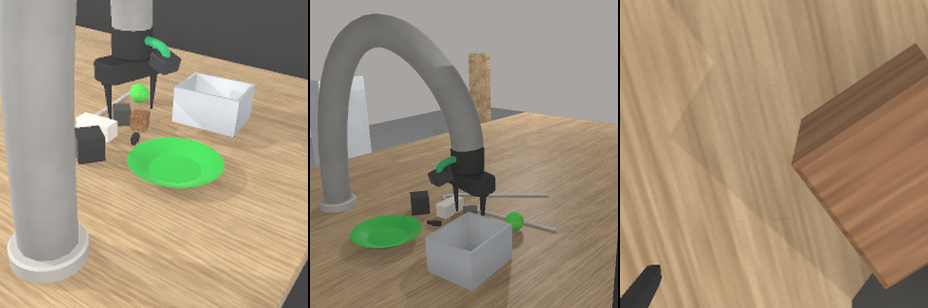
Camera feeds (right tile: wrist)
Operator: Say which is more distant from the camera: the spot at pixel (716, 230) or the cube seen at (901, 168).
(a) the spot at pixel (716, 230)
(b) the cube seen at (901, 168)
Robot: (a)
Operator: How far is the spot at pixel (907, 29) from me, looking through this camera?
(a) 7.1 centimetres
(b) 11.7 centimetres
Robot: (b)
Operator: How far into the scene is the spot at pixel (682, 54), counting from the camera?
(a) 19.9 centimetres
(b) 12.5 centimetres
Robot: (b)
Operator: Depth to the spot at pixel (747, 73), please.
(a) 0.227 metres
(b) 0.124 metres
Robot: (b)
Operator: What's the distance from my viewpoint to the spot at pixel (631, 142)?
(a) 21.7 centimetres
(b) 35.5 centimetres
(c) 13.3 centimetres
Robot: (c)
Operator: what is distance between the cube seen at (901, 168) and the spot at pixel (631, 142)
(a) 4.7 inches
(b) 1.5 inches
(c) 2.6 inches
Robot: (c)
